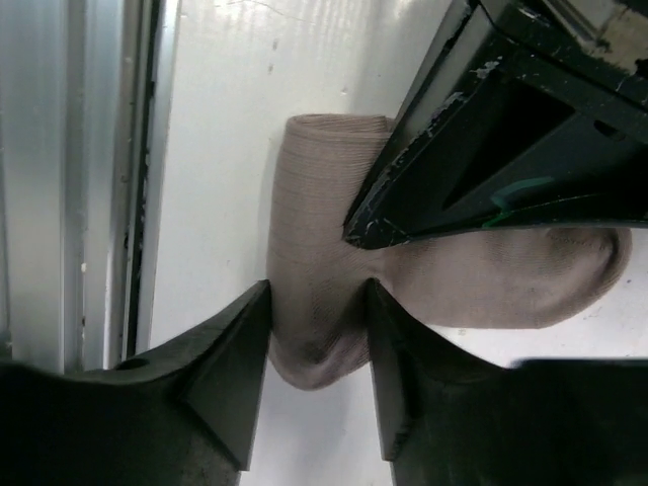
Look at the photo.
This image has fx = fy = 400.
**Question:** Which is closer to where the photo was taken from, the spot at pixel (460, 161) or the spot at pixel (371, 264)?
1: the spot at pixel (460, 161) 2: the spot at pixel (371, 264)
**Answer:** 1

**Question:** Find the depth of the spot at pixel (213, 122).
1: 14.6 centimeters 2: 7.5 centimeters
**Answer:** 1

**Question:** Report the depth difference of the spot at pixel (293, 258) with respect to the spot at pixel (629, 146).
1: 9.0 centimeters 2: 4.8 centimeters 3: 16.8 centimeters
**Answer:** 2

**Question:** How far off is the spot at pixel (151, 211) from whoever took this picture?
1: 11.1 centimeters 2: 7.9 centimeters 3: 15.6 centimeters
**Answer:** 3

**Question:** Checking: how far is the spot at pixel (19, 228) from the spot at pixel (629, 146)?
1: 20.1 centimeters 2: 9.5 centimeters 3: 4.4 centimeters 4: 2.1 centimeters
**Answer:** 1

